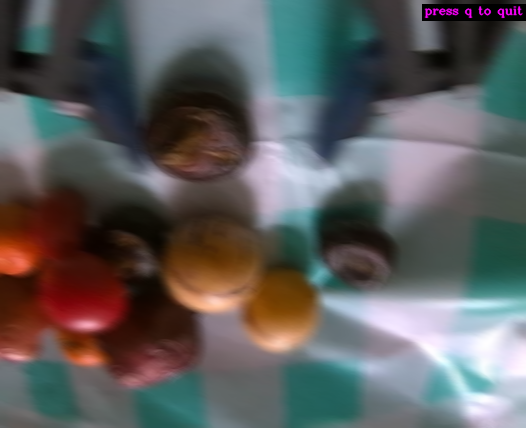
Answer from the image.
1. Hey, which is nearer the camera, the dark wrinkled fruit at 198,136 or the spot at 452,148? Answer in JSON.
{"value": "dark wrinkled fruit at 198,136"}
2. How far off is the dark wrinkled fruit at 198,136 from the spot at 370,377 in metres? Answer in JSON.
{"value_m": 0.191}
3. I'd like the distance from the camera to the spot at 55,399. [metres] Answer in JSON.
{"value_m": 0.158}
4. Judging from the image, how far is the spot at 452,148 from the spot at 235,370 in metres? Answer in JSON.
{"value_m": 0.189}
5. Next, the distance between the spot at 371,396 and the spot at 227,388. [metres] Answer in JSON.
{"value_m": 0.107}
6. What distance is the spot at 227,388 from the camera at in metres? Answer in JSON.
{"value_m": 0.172}
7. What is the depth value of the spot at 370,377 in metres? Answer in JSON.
{"value_m": 0.174}
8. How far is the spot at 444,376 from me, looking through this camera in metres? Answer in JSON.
{"value_m": 0.160}
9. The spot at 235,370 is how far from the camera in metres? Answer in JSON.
{"value_m": 0.175}
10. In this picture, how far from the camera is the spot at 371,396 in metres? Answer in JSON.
{"value_m": 0.172}
